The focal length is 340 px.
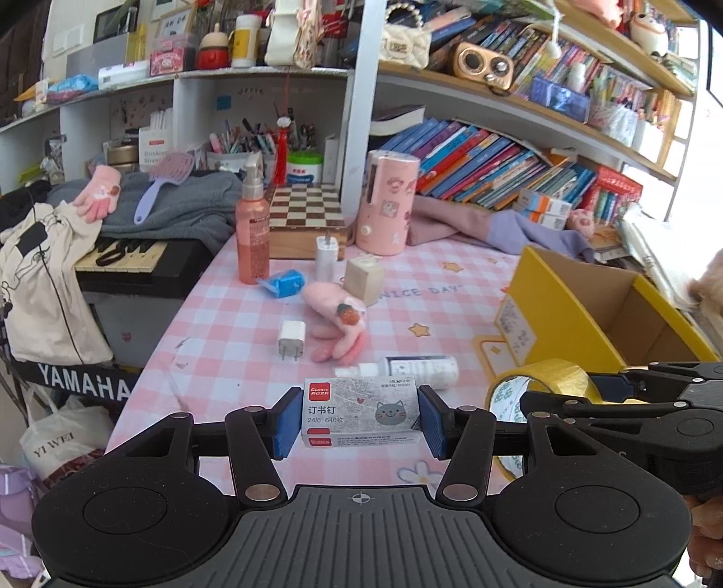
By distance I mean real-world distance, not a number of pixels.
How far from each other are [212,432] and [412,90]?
91.7 centimetres

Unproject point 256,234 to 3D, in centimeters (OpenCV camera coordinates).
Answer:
(-13.1, -9.5, 39.4)

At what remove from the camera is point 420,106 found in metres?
0.606

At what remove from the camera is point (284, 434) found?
0.345 feet

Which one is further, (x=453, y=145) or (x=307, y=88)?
(x=307, y=88)

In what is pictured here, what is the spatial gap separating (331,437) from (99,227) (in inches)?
23.04

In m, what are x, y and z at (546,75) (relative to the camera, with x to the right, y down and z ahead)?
(0.431, -0.557, 0.564)

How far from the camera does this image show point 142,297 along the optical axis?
17.15 inches

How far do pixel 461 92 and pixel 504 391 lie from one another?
25.52 inches

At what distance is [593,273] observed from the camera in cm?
39.3

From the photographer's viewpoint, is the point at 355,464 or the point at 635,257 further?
the point at 635,257

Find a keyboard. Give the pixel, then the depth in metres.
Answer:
[136,258], 0.425 metres

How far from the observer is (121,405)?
71.7cm

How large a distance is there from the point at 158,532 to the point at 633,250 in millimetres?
853

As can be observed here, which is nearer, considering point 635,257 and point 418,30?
point 418,30

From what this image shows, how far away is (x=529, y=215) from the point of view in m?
0.718

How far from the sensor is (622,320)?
0.432 meters

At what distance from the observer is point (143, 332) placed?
93.6cm

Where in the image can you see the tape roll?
(538, 387)
